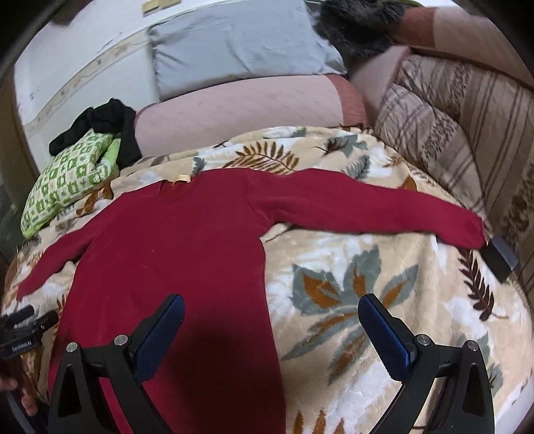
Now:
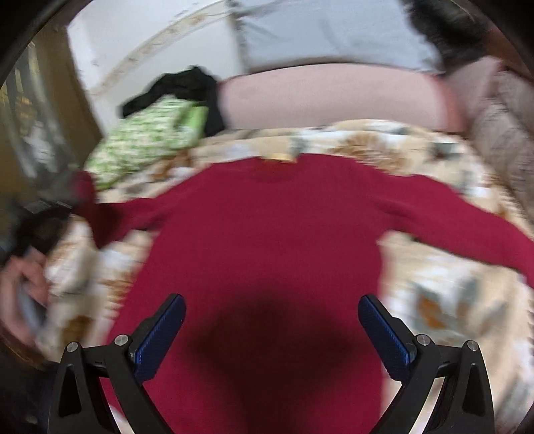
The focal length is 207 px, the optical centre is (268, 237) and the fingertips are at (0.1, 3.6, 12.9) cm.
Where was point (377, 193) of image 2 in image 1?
[262, 194]
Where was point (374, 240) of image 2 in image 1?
[259, 236]
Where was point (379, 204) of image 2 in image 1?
[265, 204]
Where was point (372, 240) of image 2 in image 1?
[257, 237]
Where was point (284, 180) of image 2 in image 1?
[185, 198]
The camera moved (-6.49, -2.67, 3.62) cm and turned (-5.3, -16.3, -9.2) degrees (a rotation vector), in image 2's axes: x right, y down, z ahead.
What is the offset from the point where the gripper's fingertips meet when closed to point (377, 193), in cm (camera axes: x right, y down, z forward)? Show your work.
Match in image 1: (262, 194)
Lens distortion: too large to triangulate
Estimated depth ≈ 26.4 cm
Right of the camera ≈ 15.6 cm
Down from the camera ≈ -6.3 cm
From the fingertips = (right, down, depth) - fingertips = (15.6, -6.3, 26.4) - (0.1, 3.6, 12.9) = (15.5, -9.9, 13.5) cm
Would the fingertips close on that exact spot? no
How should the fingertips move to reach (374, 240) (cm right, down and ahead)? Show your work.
Match in image 1: (259, 236)
Lens distortion: too large to triangulate
Estimated depth ≈ 21.7 cm
Right of the camera ≈ 12.2 cm
Down from the camera ≈ 0.4 cm
From the fingertips = (right, down, depth) - fingertips = (12.2, 0.4, 21.7) - (0.1, 3.6, 12.9) = (12.1, -3.2, 8.8) cm
Would the fingertips close on that exact spot? no
